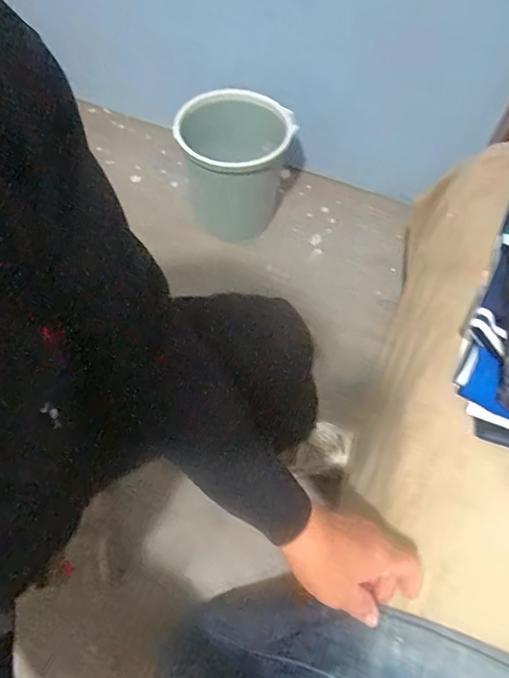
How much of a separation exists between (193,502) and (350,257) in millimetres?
598

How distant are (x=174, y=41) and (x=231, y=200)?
1.405 ft

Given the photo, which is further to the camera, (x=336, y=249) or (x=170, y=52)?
(x=170, y=52)

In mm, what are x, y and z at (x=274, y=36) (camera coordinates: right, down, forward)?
(41, -623, 971)

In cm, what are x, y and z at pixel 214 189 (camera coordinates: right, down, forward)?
(-9.8, -36.4, 115.1)

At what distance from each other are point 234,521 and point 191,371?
0.488m

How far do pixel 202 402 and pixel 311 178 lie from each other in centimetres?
86.3

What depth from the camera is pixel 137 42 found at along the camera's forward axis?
1.221 m

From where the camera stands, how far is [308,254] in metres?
1.058

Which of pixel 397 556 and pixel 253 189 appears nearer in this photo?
pixel 397 556

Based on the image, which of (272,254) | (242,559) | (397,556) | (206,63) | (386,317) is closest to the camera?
(397,556)

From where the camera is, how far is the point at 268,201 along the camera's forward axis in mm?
1124

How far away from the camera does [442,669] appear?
1.385ft

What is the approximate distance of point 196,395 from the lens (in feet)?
1.410

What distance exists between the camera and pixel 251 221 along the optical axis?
111.0cm

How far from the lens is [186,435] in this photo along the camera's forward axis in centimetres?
42.7

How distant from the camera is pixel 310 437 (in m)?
0.808

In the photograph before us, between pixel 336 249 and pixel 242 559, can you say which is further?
pixel 336 249

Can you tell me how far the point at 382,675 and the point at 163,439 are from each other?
288mm

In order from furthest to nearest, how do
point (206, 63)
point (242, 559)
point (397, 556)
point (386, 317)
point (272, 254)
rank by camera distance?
point (206, 63) > point (272, 254) > point (386, 317) > point (242, 559) > point (397, 556)

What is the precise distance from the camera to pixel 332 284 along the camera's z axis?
1.016 metres

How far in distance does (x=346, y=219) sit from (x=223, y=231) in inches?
11.30

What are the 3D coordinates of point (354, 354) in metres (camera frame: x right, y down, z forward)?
(0.201, 0.031, 0.952)
